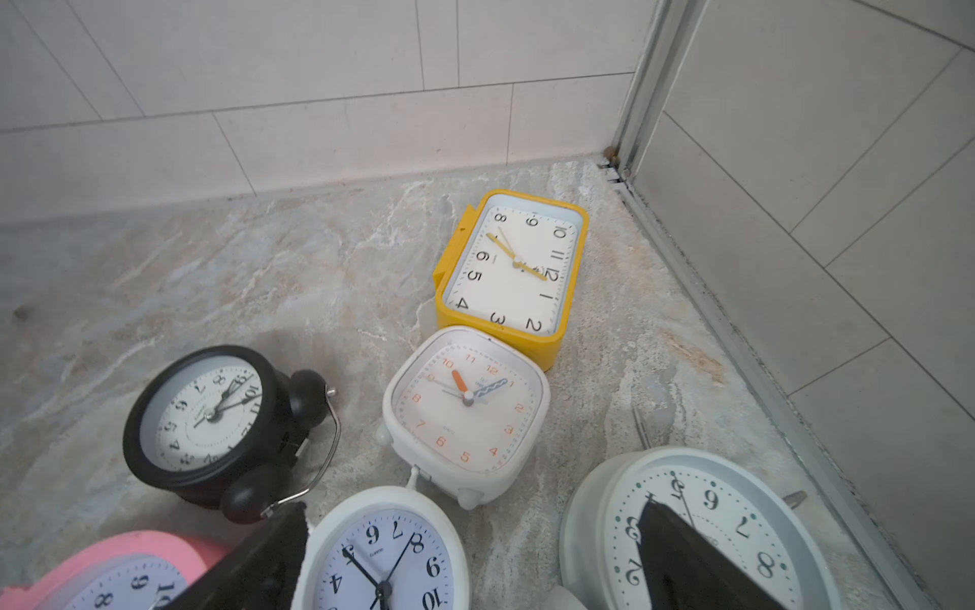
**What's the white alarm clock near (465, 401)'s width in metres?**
0.091

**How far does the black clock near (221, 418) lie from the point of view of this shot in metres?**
0.199

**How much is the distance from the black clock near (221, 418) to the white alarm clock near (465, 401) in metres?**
0.143

